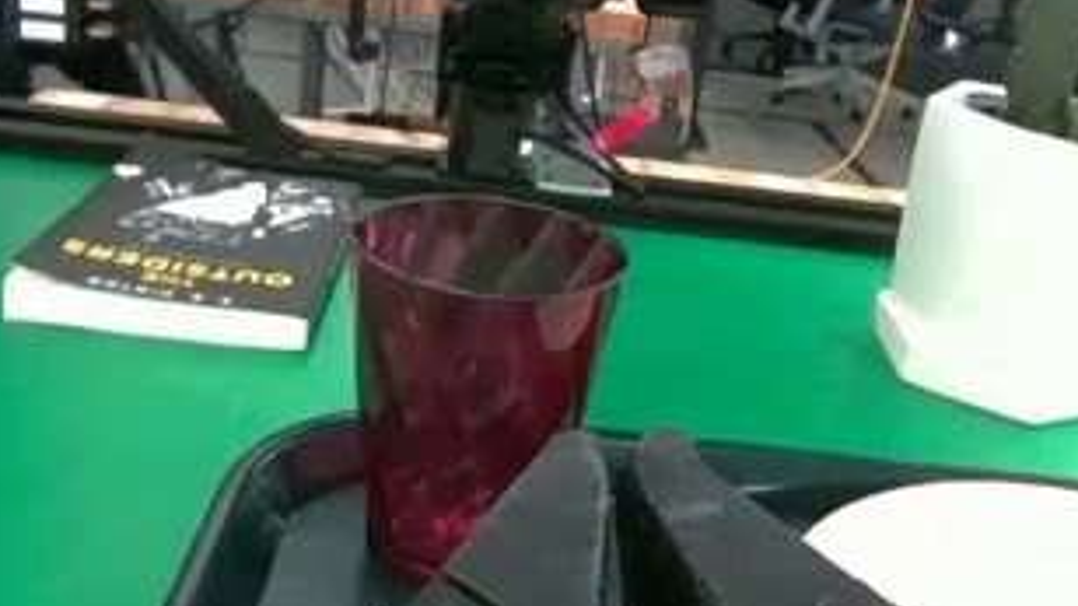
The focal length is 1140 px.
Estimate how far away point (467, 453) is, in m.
0.356
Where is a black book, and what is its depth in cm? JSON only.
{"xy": [194, 250], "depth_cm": 59.7}
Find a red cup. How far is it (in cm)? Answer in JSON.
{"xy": [498, 250], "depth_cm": 40.4}
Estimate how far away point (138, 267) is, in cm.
56.6
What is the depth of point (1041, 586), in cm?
39.6
